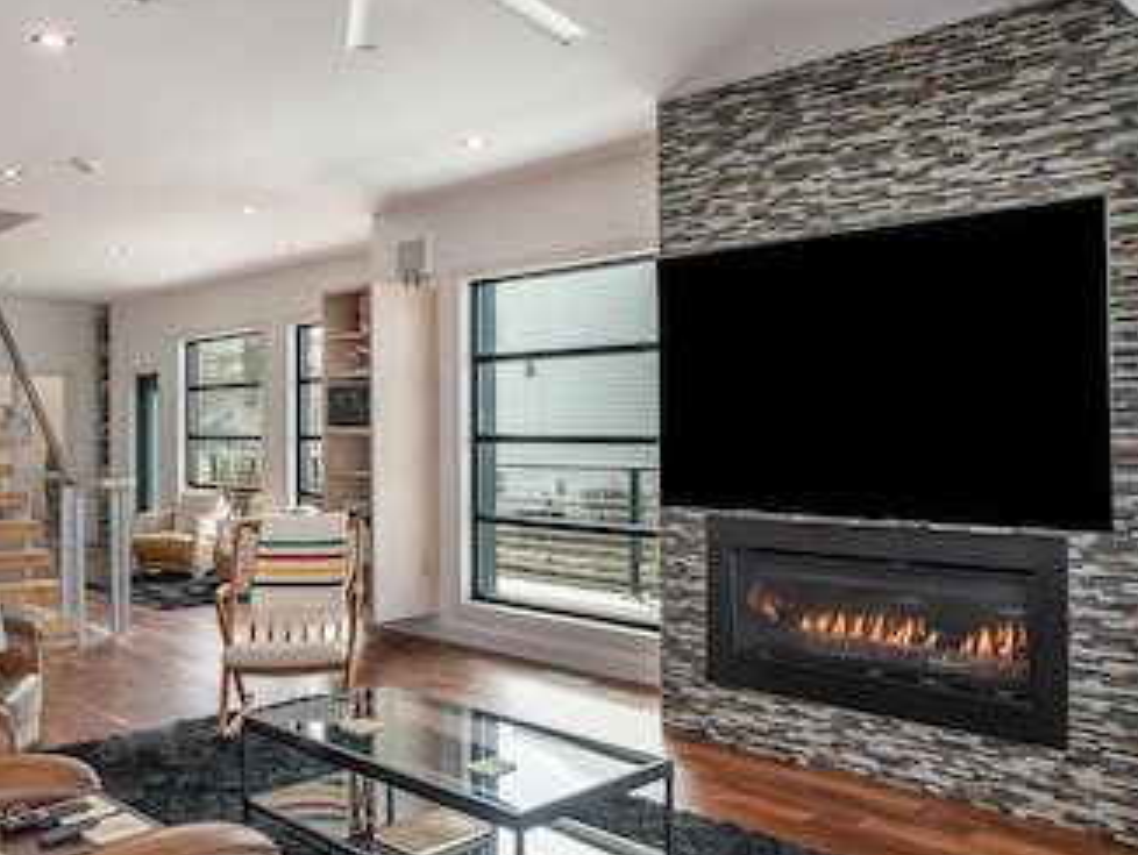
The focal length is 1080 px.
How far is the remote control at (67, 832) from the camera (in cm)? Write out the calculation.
Edges: (35, 838), (99, 823)
Physical size across the line of sight ≈ 14.5 cm
Size in the image = √((99 − 35)² + (838 − 823)²) = 66 px
Depth = focal length × physical size ÷ size in the image = 1080 × 14.5 ÷ 66 = 237.3 cm
